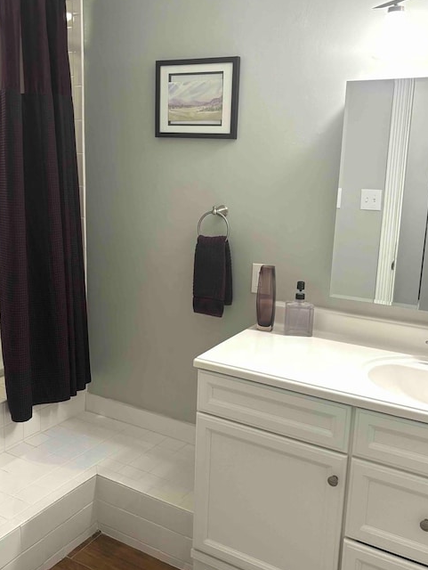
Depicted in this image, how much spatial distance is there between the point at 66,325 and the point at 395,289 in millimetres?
1374

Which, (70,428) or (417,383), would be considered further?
(70,428)

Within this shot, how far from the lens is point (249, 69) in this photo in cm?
224

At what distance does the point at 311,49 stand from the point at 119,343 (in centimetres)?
156

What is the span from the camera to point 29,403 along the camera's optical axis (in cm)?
244

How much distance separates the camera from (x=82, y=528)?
2317 mm

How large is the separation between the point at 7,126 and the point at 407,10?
1.50 meters

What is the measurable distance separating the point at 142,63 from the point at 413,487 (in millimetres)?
1932

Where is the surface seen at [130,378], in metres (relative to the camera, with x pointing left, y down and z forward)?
(0.41, 0.45, 2.80)

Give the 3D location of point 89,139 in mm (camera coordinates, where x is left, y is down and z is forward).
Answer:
(583, -681, 2680)

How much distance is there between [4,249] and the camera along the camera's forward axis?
231cm

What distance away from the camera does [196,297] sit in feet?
7.87

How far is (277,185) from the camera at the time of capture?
7.41ft

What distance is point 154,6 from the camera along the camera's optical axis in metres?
2.40

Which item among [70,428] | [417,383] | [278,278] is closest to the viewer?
[417,383]

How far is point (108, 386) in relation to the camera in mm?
2882

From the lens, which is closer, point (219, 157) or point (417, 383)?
point (417, 383)

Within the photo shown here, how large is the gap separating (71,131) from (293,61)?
0.99 m

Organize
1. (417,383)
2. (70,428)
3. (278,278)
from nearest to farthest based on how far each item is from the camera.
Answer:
1. (417,383)
2. (278,278)
3. (70,428)

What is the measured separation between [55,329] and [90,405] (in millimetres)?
616

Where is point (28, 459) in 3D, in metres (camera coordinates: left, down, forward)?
(0.79, 0.74, 2.45)

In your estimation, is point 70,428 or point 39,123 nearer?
point 39,123

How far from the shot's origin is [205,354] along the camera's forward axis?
75.7 inches
